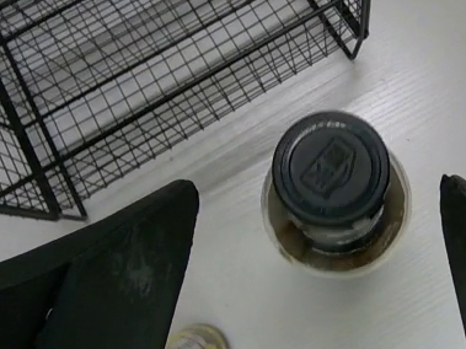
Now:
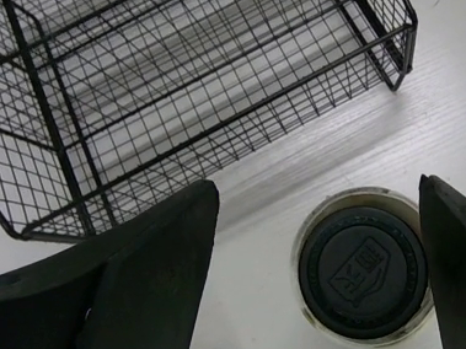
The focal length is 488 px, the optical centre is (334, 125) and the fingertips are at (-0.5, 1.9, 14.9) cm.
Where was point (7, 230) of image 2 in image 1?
out of view
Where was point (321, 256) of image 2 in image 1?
[291, 158]
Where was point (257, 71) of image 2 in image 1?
[218, 42]
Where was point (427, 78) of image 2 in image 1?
[383, 45]
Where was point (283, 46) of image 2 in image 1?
[242, 17]
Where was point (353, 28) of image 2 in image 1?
out of view
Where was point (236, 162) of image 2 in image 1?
[201, 132]
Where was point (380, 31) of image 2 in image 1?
out of view
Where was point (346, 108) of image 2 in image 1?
[306, 78]
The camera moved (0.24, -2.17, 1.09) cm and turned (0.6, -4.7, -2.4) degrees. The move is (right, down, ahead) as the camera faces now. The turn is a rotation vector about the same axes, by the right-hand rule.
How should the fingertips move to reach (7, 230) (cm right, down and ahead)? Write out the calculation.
In image 1: out of view, so can't triangulate
Depth by eye: about 25.9 cm
Right of the camera: about -17.6 cm
Down from the camera: about 5.7 cm
From the fingertips = (right, down, depth) - fingertips = (-17.6, 5.7, 25.9) - (-0.5, 1.9, 14.9) = (-17.1, 3.8, 11.0) cm
Between the fingers? no
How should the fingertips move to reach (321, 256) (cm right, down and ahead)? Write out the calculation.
In image 1: (291, 158)
Lens distortion: small
With the camera's turn undone = (291, 158) rotated by (-0.6, 4.7, 2.4) degrees = (330, 162)
Shift in y = 162 - 256 = -94 px
Pixels from centre = 162 - 125 = 37 px
Depth = (focal length * move down - pixels from centre * move ahead) / shift = (488 * (-2.17) - 37 * 1.09) / (-94) = (-1058.96 - 40.33) / (-94) = -1099.29 / (-94) = 11.7 cm
Right of the camera = (x - centre x) * depth / focal length = (321 - 334) * 11.7 / 488 = -0.3 cm
Down from the camera = (y - centre y) * depth / focal length = (256 - 125) * 11.7 / 488 = 3.1 cm
From the fingertips = (right, down, depth) - fingertips = (-0.3, 3.1, 11.7) - (-0.5, 1.9, 14.9) = (0.2, 1.2, -3.2) cm
Between the fingers? maybe
